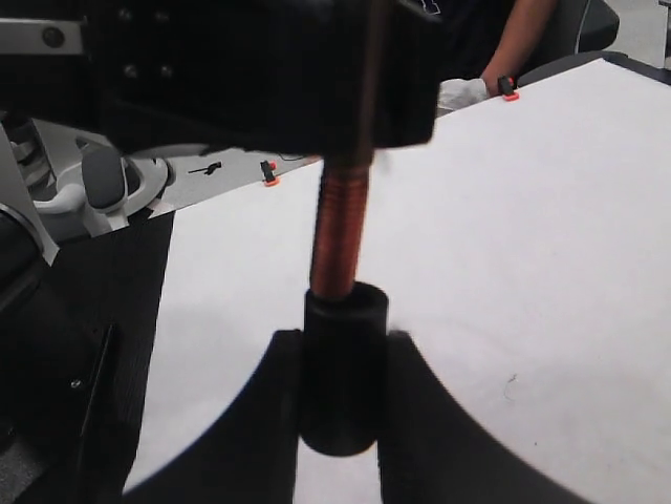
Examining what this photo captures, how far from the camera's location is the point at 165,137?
0.116 meters

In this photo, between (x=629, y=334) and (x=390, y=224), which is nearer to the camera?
(x=629, y=334)

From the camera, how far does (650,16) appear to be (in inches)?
96.69

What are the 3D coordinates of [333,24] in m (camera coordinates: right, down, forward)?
(-0.001, -0.031, 0.079)

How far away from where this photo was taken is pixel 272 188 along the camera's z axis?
663 mm

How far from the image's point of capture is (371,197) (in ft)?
1.905

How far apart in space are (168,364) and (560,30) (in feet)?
2.797

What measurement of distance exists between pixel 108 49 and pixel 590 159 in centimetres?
51.9

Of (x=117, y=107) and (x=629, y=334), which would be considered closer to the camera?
(x=117, y=107)

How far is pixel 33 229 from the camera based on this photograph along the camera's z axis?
0.418 meters

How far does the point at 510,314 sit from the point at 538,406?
81 mm

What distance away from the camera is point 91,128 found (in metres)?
0.125

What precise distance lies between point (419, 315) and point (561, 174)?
229 mm

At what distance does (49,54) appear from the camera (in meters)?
0.115

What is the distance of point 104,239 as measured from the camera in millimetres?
667

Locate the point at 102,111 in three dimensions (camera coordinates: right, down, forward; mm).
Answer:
(-56, -27, 120)

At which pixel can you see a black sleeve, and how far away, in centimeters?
(345, 379), 11.0 centimeters

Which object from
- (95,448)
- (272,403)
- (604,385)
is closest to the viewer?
(272,403)
